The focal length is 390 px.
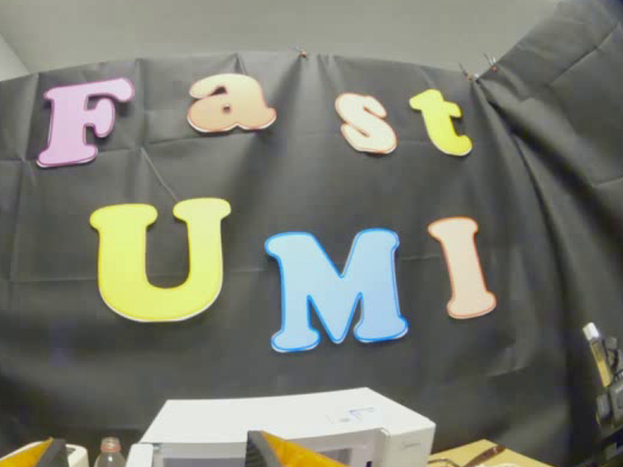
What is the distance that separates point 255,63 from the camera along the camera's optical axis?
1.237 metres

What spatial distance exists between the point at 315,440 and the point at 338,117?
103.5cm

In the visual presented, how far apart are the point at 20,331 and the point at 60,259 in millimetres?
236

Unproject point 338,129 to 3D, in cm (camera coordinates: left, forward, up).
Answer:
(-10.7, 117.4, 36.5)

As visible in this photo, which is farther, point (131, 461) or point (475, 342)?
point (475, 342)

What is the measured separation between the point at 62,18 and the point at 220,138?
6.923 ft

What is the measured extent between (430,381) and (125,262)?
88.2cm

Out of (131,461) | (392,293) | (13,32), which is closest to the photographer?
(131,461)

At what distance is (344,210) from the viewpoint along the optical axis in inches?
41.89

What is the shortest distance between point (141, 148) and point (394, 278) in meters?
0.815

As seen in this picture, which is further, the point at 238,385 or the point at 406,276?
the point at 406,276

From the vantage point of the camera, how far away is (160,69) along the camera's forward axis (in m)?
1.139

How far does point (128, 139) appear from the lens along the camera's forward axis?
986 mm

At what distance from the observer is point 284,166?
1069 millimetres

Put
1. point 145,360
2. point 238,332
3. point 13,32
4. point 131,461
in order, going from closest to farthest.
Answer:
point 131,461 → point 145,360 → point 238,332 → point 13,32

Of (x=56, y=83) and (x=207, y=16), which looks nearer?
(x=56, y=83)

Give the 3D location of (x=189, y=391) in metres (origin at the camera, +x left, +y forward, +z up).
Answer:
(0.258, 0.780, -0.417)

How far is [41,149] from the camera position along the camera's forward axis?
907 millimetres

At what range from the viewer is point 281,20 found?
7.677 ft

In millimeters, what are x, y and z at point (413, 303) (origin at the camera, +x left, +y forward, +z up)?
(-293, 1014, -201)

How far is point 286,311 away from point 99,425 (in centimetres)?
55.5

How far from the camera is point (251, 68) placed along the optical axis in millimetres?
1220

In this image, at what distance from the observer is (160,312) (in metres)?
0.811
